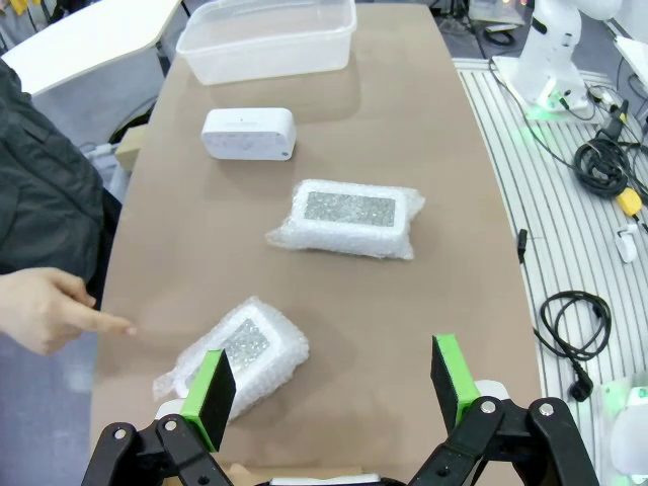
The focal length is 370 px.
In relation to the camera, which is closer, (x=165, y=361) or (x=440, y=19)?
(x=165, y=361)

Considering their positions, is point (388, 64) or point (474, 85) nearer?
point (388, 64)

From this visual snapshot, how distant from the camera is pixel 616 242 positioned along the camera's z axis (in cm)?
57.9

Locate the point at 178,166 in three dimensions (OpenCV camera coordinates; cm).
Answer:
(-24.7, -13.6, 56.8)

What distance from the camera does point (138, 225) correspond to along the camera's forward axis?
52.6 centimetres

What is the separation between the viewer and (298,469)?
0.366m

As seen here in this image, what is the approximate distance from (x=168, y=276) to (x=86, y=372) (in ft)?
4.379

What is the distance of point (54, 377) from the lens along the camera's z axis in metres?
1.344

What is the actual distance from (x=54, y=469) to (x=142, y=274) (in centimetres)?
157.5

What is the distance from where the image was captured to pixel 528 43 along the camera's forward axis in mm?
657

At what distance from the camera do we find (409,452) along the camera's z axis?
36.8cm

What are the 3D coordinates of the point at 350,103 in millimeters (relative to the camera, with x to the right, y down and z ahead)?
(40, -247, 596)

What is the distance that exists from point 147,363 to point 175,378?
0.099 m

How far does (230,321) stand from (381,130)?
0.376m

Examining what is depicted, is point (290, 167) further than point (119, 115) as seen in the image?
No

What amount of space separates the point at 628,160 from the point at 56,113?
10.630 feet

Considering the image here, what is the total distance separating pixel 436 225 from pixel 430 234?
1.7cm

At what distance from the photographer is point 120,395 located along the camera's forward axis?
0.414 meters

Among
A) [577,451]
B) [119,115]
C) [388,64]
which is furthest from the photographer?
[119,115]

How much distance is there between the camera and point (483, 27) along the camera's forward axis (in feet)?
6.780

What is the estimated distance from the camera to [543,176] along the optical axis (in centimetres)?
66.6

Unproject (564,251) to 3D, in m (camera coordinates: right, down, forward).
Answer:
(0.446, 0.006, 0.594)

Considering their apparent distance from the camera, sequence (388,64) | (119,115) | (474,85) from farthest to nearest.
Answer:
(119,115)
(474,85)
(388,64)
